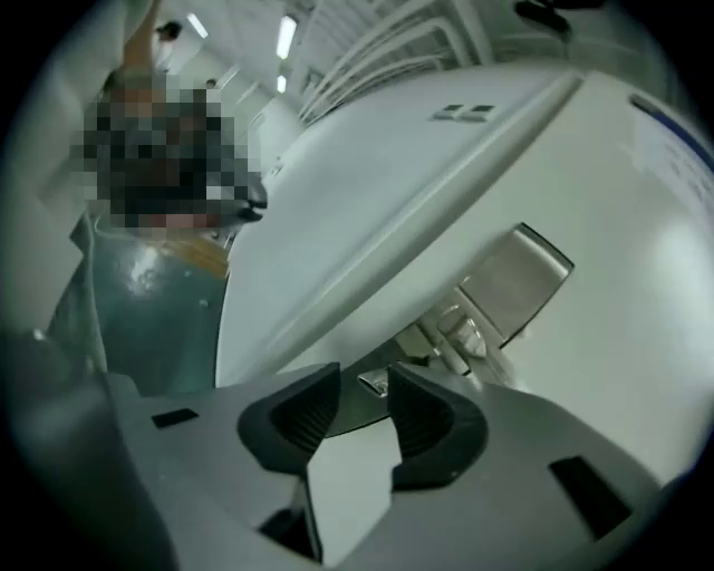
which one is more distant point (231, 323) or the handle at (475, 336)
Return JSON. Answer: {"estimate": "point (231, 323)"}
Kindly provide the distance between point (223, 240) and the handle at (475, 336). In centimeters, please. No need to be exact. Return JSON. Answer: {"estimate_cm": 211}
How far is the metal lock plate at (514, 282) from me, looking through this camera? In centimeters, please. No need to be exact. Return JSON. Answer: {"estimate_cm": 13}
Work out how far point (447, 293) is from the camera's viewpoint. In centimeters, please. No need to be exact. Return JSON. Answer: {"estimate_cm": 16}
Point (343, 312) or point (230, 288), which one's closer? Return JSON. Answer: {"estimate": "point (343, 312)"}
